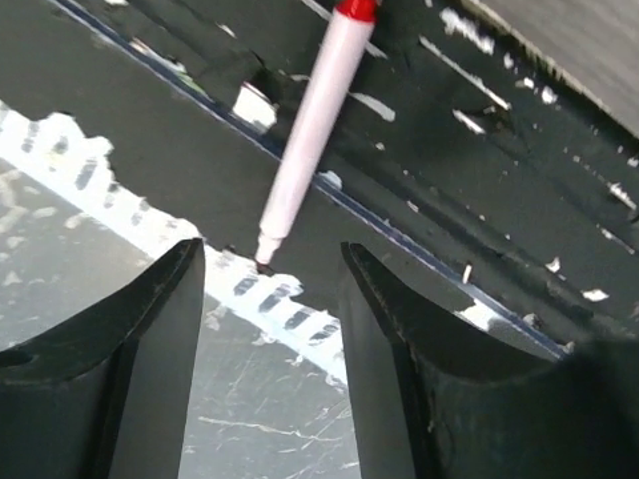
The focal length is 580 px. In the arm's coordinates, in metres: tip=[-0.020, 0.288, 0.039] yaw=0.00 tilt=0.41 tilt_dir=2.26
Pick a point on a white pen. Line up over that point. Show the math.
White pen: pixel (354, 13)
Where the gripper would land: (288, 212)
Error right in the picture ~ 0.015 m
Error up in the picture ~ 0.057 m
Picture right, in the arm's axes = (cos(yaw), sin(yaw)) = (cos(0.00), sin(0.00)) = (1.000, 0.000)
Picture up, in the arm's axes = (-sin(yaw), cos(yaw)) = (0.000, 1.000)
Move = error right * picture right + error up * picture up = 0.015 * (1.000, 0.000) + 0.057 * (0.000, 1.000) = (0.015, 0.057) m
Goal = tip + move = (-0.020, 0.288) + (0.015, 0.057) = (-0.005, 0.345) m
Length of the move = sqrt(0.015**2 + 0.057**2) = 0.059 m
Lined up to begin with (within 0.02 m)? 0.059 >= 0.02, so no
